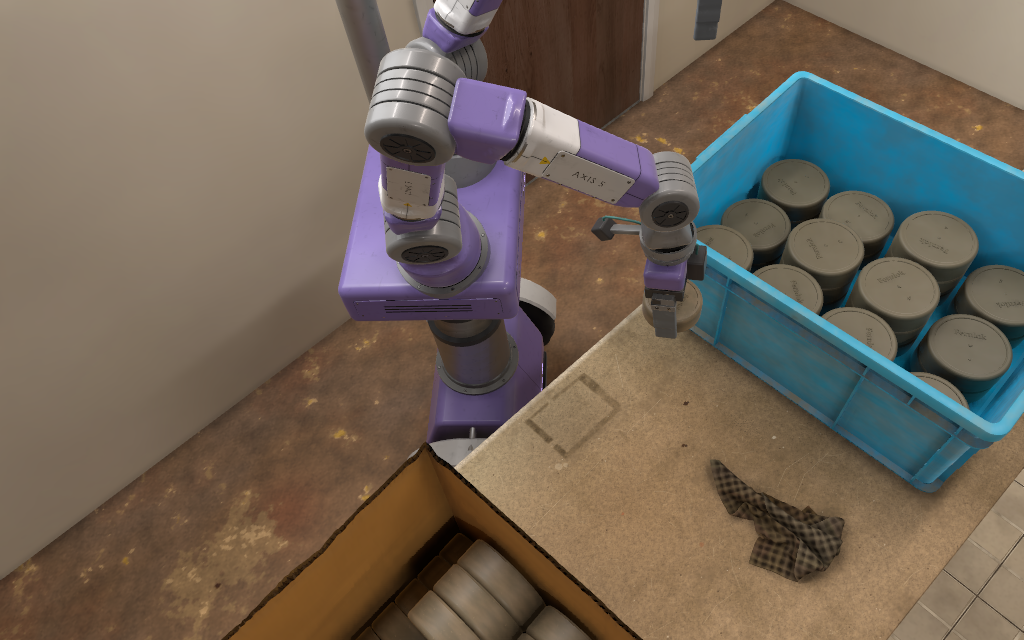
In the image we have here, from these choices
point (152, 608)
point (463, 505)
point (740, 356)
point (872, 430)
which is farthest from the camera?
point (152, 608)

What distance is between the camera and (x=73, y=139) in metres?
1.43

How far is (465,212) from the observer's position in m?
1.18

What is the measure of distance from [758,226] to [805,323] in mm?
324

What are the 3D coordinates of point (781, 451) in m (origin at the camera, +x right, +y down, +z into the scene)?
(0.426, 0.208, 1.182)

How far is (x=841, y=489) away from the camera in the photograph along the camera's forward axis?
113.9 centimetres

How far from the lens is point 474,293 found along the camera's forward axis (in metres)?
1.22

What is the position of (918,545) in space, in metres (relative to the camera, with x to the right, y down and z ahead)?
(0.589, 0.327, 1.084)

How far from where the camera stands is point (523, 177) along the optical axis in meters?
1.39

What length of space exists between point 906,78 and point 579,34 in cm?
126.3

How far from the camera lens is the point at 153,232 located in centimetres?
167.4

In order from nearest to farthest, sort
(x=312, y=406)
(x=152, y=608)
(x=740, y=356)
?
1. (x=740, y=356)
2. (x=152, y=608)
3. (x=312, y=406)

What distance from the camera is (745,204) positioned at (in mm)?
1348

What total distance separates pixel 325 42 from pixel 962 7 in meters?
2.11

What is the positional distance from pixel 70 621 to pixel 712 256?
1.84 metres

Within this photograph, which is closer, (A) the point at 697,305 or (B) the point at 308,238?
(A) the point at 697,305

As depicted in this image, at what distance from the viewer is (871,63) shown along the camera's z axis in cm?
273.1

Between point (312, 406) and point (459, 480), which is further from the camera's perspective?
point (312, 406)

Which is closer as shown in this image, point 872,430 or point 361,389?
point 872,430

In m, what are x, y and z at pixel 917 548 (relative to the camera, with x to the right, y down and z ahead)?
(0.586, 0.330, 1.081)

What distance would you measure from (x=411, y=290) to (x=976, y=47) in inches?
91.58

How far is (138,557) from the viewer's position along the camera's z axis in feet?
6.50

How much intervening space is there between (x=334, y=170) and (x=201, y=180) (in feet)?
1.16
